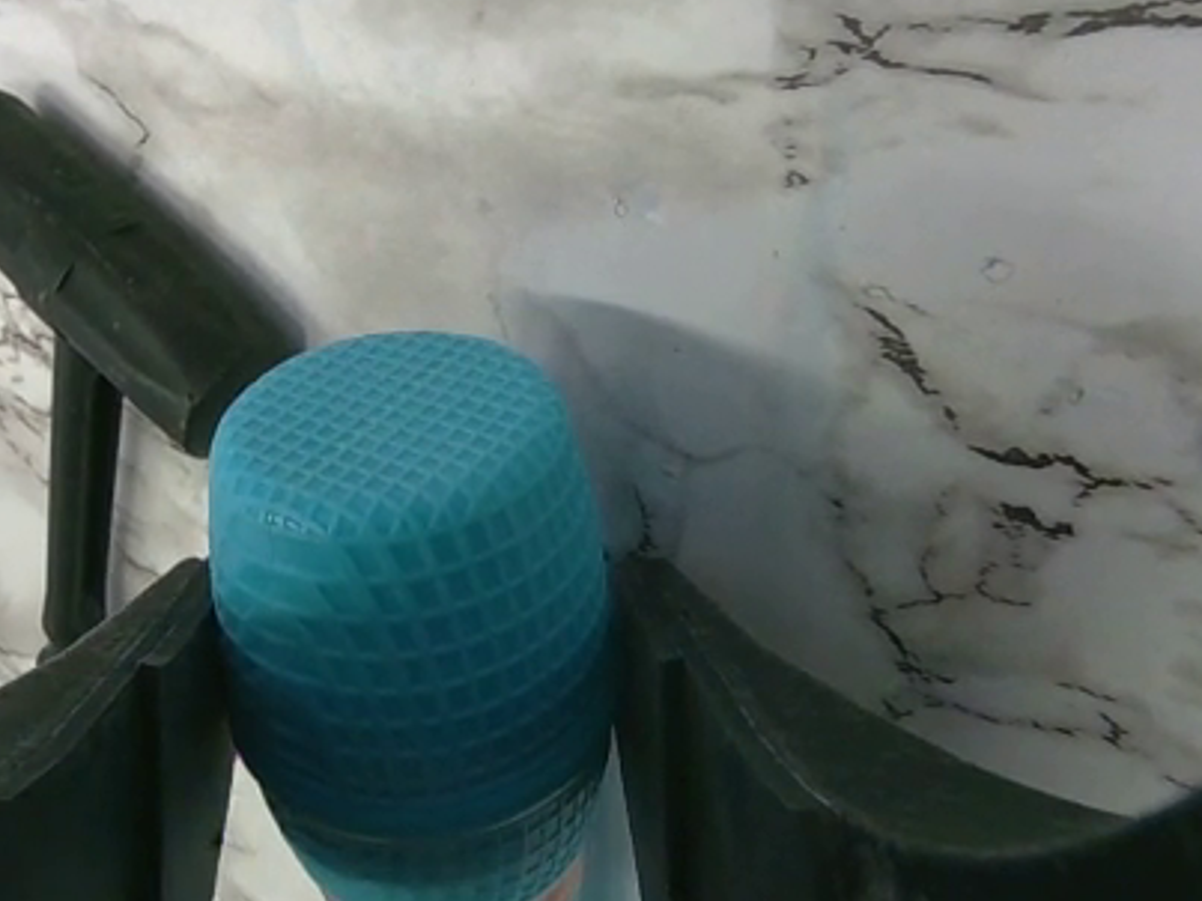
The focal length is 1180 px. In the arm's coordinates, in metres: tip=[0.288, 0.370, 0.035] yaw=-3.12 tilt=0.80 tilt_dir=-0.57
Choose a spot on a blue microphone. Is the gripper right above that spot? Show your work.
Blue microphone: at (401, 511)
Spot straight below the gripper: (527, 528)
Offset right in the picture ≈ 0.018 m (as if seen from straight overhead; perspective puts the point's pixel left of the landing spot)
Offset up in the picture ≈ 0.028 m
Picture right, in the arm's axes = (cos(yaw), sin(yaw)) = (cos(-3.12), sin(-3.12)) = (-1.000, -0.022)
Picture up, in the arm's axes = (-sin(yaw), cos(yaw)) = (0.022, -1.000)
Move = offset right × picture right + offset up × picture up = 0.018 × (-1.000, -0.022) + 0.028 × (0.022, -1.000) = (-0.017, -0.028) m
Target = tip + move = (0.288, 0.370) + (-0.017, -0.028) = (0.271, 0.342) m
Length of the move = √((-0.017)² + (-0.028)²) = 0.033 m
Lined up (within 0.02 m)? 0.033 ≥ 0.02, so no
